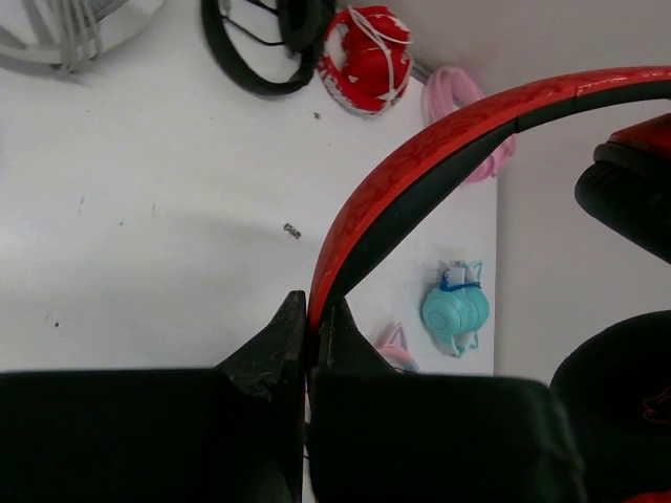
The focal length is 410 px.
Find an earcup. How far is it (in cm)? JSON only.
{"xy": [623, 199], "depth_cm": 11.9}
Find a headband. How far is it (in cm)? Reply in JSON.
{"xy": [448, 86], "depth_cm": 71.4}
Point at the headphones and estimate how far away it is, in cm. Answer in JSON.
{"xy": [304, 20], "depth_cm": 50.1}
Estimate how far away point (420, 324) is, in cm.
71.0
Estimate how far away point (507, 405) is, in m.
0.033
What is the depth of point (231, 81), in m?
0.481
